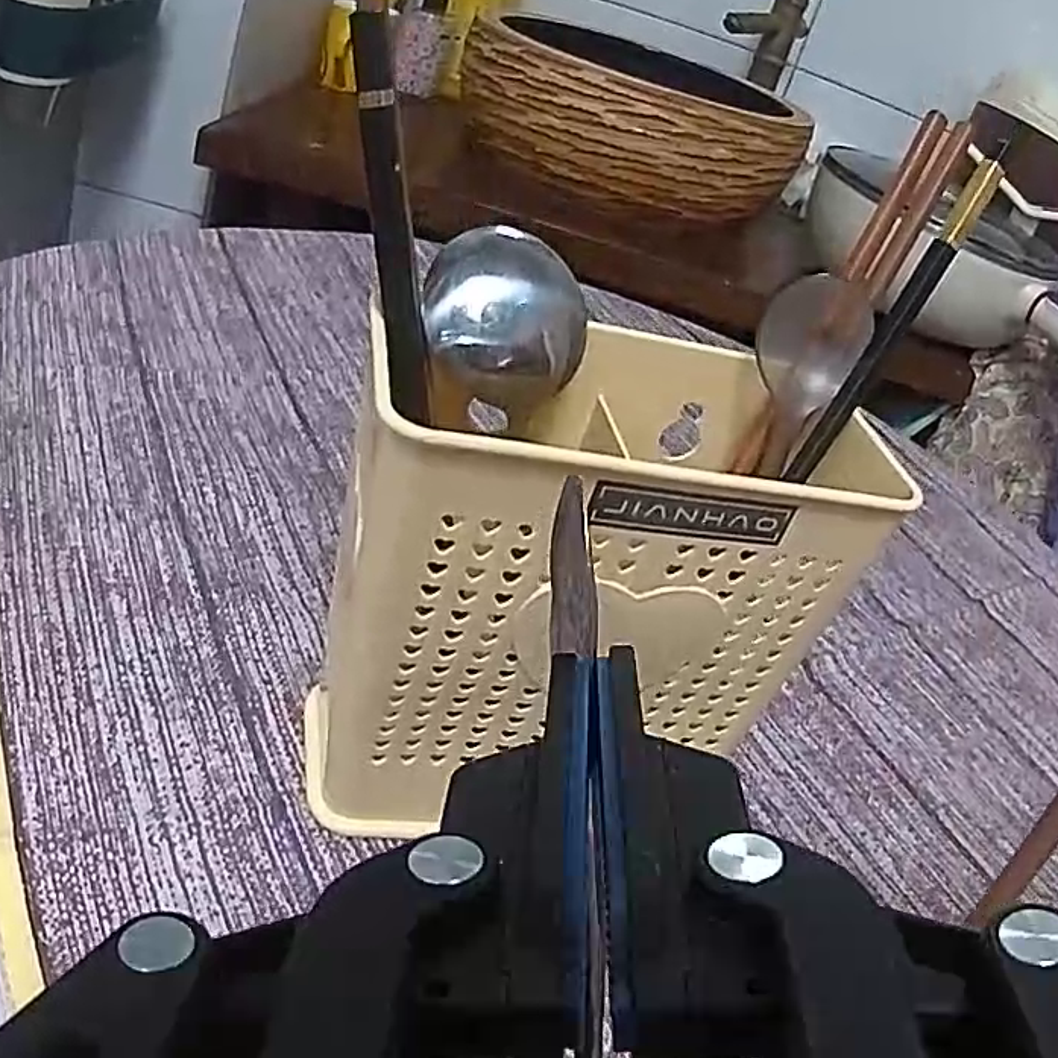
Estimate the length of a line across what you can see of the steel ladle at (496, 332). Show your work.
True size ~ 4.9 cm
Edge pixels: (467, 399), (539, 238)
Size in pixels = sqrt((539 - 467)**2 + (399 - 238)**2) = 176 px
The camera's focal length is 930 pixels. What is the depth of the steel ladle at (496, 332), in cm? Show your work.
Depth = focal length * true size / size in pixels = 930 * 4.9 / 176 = 25.9 cm
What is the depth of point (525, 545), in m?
0.212
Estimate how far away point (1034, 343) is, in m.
0.895
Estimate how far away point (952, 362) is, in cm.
88.7
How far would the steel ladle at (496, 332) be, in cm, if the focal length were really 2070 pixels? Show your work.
Depth = focal length * true size / size in pixels = 2070 * 4.9 / 176 = 57.6 cm
